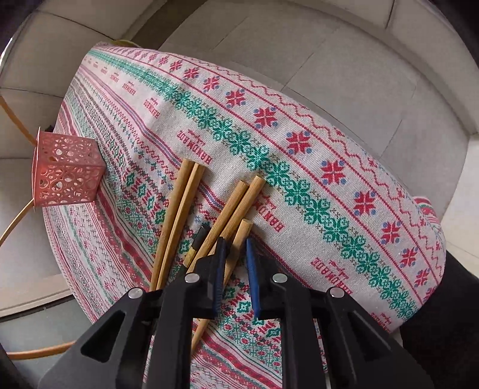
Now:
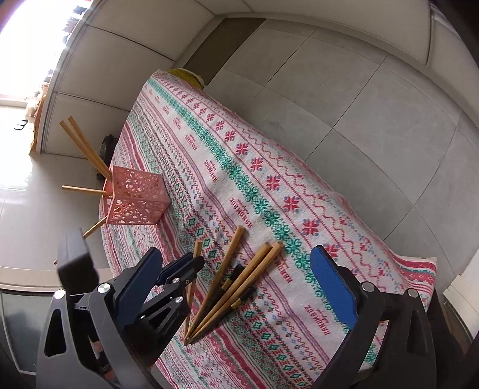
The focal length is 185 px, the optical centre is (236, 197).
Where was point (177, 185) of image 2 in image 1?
[112, 142]
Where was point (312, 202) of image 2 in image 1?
[295, 111]
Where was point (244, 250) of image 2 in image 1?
[204, 199]
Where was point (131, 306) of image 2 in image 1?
on the gripper
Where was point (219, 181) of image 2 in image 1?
[163, 116]
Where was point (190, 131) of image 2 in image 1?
[129, 78]
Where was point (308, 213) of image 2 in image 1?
[291, 124]
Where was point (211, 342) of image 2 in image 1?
hidden
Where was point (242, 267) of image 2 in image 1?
[208, 225]
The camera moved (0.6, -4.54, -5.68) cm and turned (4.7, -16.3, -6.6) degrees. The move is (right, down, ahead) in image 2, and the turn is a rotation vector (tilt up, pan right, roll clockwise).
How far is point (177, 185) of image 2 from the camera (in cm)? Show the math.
In image 1: (112, 142)
Lens distortion: too large to triangulate
Depth by eye ≈ 27.6 cm
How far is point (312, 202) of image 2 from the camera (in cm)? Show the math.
In image 1: (295, 111)
Lens distortion: too large to triangulate
Depth by eye ≈ 15.2 cm
